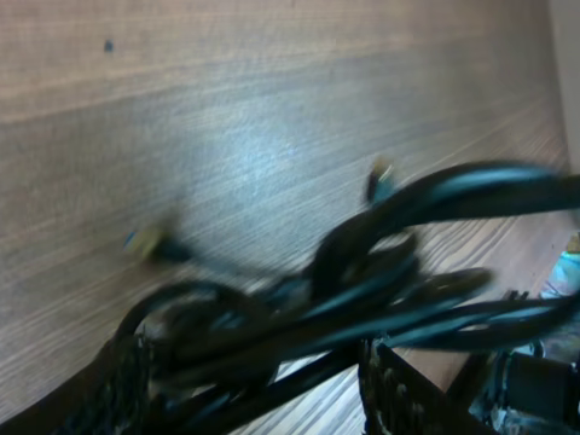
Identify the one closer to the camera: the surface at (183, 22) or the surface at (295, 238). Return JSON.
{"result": "surface at (183, 22)"}
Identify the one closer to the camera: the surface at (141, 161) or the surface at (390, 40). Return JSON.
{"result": "surface at (141, 161)"}
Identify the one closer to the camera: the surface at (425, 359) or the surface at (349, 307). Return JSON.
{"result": "surface at (349, 307)"}
